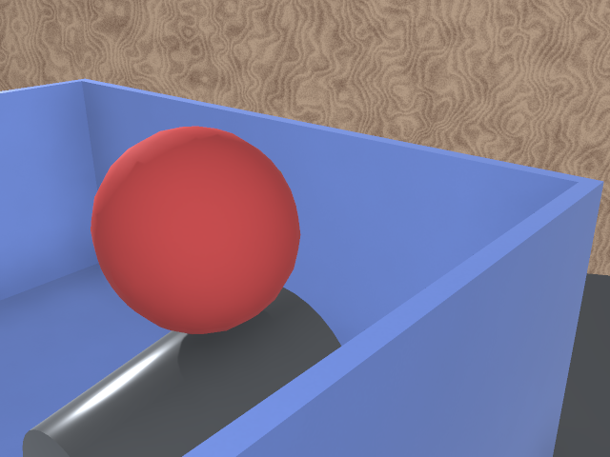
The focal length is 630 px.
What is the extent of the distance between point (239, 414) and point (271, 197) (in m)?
0.066

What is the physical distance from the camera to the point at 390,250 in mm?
257

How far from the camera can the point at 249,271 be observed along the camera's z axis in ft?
0.579

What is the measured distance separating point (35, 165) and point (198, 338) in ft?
0.701

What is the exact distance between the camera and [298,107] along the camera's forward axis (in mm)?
715

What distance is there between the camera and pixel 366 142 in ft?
0.816

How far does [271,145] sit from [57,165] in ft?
0.525

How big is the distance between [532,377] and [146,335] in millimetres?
208

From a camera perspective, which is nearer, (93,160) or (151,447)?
(151,447)

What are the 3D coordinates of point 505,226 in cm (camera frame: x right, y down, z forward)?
(7.0, -0.1, 22.0)

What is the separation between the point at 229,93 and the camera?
2.389 ft

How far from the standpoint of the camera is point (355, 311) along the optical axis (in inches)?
11.07

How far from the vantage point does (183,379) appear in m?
0.190

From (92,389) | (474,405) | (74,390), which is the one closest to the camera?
(474,405)

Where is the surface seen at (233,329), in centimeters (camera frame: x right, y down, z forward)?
(-2.3, 3.3, 20.8)

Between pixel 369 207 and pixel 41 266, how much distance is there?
227 millimetres

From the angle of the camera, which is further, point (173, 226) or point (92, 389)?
point (92, 389)

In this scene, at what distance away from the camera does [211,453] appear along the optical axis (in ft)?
0.297

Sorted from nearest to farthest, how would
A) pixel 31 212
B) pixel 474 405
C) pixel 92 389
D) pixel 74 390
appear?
pixel 474 405
pixel 92 389
pixel 74 390
pixel 31 212

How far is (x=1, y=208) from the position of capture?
356mm

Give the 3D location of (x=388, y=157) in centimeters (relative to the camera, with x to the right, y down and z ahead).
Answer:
(3.2, -2.7, 24.4)
